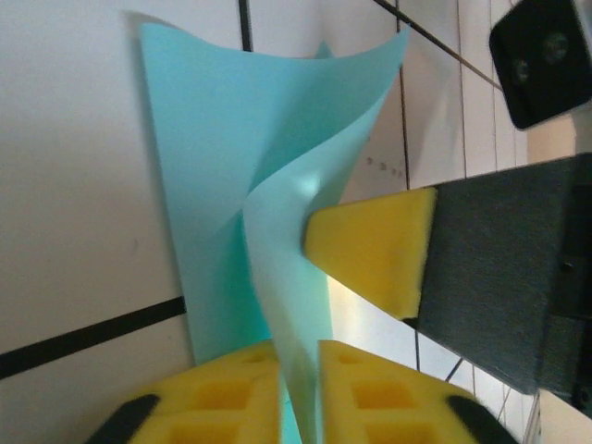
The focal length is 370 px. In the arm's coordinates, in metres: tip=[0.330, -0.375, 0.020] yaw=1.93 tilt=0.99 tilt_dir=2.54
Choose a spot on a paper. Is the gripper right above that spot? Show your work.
Paper: pixel (262, 134)
Spot straight below the gripper: (299, 357)
Offset right in the picture ≈ -0.003 m
Offset up in the picture ≈ 0.059 m
Picture right, in the arm's axes = (cos(yaw), sin(yaw)) = (cos(1.93), sin(1.93)) = (-0.352, 0.936)
Picture up, in the arm's axes = (-sin(yaw), cos(yaw)) = (-0.936, -0.352)
Move = offset right × picture right + offset up × picture up = -0.003 × (-0.352, 0.936) + 0.059 × (-0.936, -0.352) = (-0.054, -0.024) m
Goal = tip + move = (0.330, -0.375) + (-0.054, -0.024) = (0.276, -0.399) m
Length of the move = √((-0.054)² + (-0.024)²) = 0.059 m
Lined up (within 0.02 m)? 0.059 ≥ 0.02, so no
